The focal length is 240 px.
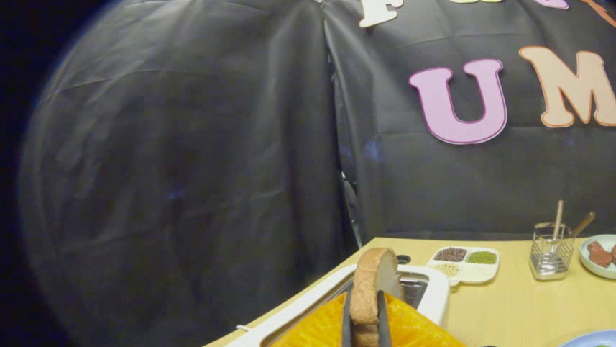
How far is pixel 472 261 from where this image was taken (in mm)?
385

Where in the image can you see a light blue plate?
(614, 340)

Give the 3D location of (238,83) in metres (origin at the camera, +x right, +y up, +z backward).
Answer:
(-0.219, 0.303, -0.636)

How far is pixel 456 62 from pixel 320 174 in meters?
0.653

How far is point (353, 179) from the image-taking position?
0.889m

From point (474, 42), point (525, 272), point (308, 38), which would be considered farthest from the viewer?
point (308, 38)

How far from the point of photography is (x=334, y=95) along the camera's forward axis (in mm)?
923

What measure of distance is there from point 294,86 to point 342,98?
231 millimetres

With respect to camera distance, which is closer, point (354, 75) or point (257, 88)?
point (257, 88)

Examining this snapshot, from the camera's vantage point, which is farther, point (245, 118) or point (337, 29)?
point (337, 29)

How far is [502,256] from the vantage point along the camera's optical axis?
37.0 cm

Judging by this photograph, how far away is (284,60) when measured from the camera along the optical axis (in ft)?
2.476

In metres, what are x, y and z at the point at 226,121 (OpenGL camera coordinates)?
(-0.225, 0.163, -0.600)

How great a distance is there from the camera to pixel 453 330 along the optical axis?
21.5cm

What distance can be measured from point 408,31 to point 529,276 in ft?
3.311

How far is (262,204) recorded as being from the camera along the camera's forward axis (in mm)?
621

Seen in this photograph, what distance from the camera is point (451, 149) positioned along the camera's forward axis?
654 millimetres

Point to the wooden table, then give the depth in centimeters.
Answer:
(515, 308), 19.8 centimeters

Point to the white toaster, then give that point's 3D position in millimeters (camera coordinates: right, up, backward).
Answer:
(438,298), at (95, -108, -134)

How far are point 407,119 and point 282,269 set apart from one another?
2.253 ft
